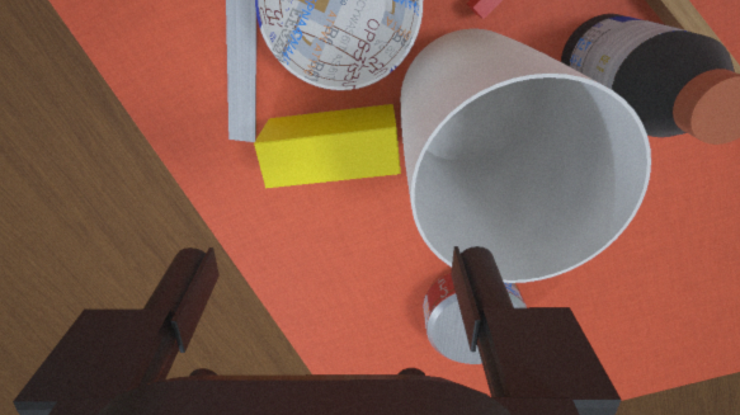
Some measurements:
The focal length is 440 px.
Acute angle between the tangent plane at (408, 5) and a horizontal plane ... 59 degrees
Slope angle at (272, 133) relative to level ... 90 degrees
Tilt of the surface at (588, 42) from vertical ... 0 degrees
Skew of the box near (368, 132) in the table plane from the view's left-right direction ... 7 degrees
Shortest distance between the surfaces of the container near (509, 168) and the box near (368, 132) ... 3 mm
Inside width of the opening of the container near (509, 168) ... 95 mm
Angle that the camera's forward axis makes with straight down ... 30 degrees
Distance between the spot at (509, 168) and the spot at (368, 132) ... 99 mm
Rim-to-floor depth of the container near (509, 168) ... 128 mm
